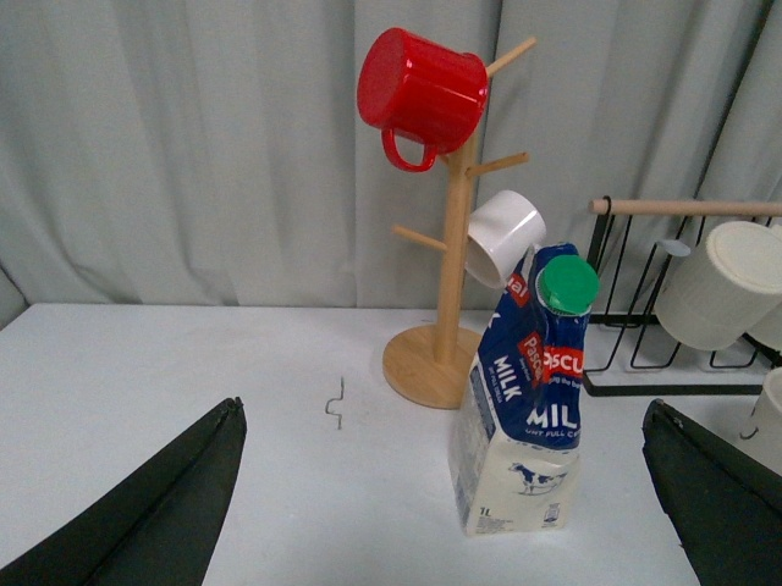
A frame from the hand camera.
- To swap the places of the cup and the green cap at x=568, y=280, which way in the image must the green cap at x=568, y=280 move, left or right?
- Left.
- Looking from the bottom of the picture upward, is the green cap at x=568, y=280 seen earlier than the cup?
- Yes.
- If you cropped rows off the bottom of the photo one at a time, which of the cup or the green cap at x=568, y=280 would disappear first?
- The green cap.
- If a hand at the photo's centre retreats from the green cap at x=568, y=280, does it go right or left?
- Left.
